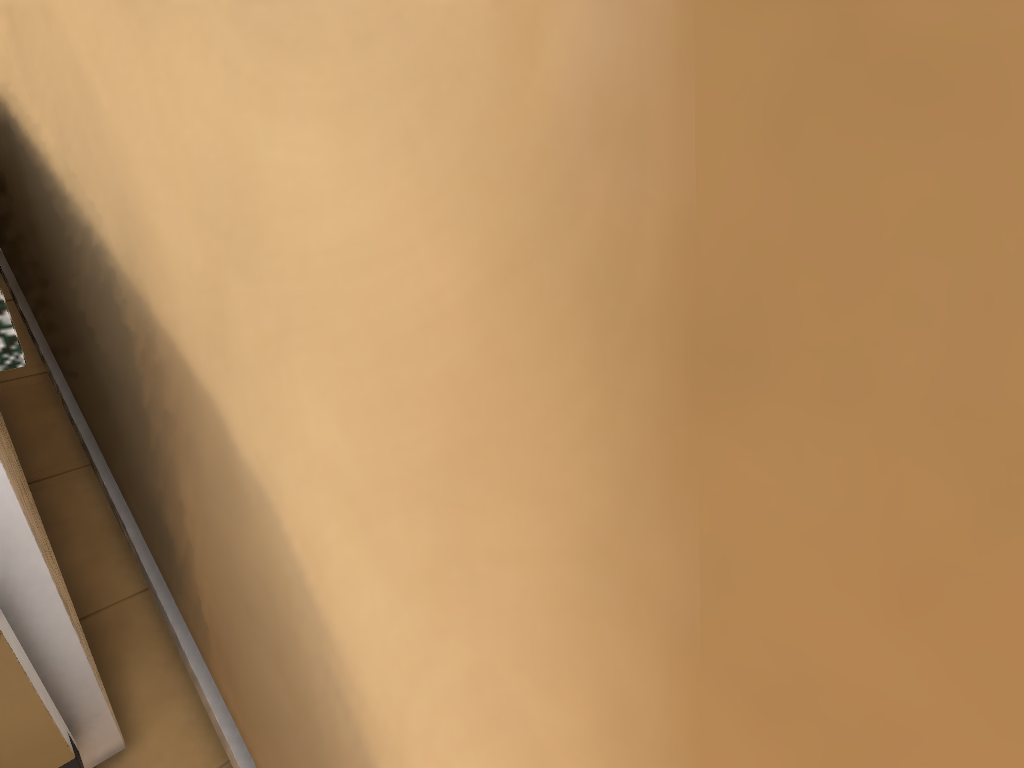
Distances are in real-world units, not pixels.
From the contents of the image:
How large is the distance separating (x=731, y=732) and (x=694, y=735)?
15mm

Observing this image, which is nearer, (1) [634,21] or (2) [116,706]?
(1) [634,21]

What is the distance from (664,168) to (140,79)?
393mm

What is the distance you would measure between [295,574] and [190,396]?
202 mm

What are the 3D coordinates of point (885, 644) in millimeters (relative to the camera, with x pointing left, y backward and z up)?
(-80, -121, -56)

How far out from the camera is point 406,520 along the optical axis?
0.885 feet

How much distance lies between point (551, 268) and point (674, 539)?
0.082 metres

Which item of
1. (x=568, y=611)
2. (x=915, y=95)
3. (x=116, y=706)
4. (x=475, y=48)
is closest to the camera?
(x=915, y=95)

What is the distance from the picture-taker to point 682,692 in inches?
6.67

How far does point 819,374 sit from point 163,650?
1321 mm

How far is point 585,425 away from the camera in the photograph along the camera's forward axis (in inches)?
6.57

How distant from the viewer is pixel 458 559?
0.801 ft

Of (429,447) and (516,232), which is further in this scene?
(429,447)

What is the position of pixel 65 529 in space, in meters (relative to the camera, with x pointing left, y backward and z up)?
(0.967, -1.230, -0.315)

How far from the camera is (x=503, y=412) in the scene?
193 millimetres

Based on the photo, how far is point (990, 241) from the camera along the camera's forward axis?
0.091 metres

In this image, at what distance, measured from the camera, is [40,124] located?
2.204 ft

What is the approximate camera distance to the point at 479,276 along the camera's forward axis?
7.17 inches

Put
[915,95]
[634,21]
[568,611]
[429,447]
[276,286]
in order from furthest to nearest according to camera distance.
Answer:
[276,286]
[429,447]
[568,611]
[634,21]
[915,95]

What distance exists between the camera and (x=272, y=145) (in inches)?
10.23

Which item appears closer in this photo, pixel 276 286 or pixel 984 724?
pixel 984 724

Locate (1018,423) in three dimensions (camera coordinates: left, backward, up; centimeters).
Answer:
(-8.4, -9.5, -0.7)

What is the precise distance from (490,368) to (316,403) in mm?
154
